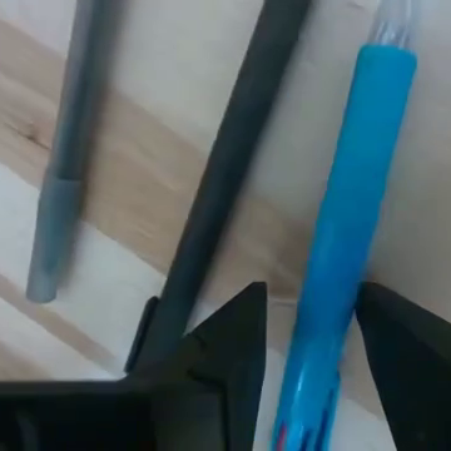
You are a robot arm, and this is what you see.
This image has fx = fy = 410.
Question: If the grey pen at (58,204) tows the blue pen at (386,58) behind it, which way is the pair heading in the image, right or left?
[A] left
[B] right
Answer: A

Question: If someone said the camera shows the grey pen at (58,204) on the gripper's right, would you disagree or agree?
[A] agree
[B] disagree
Answer: B

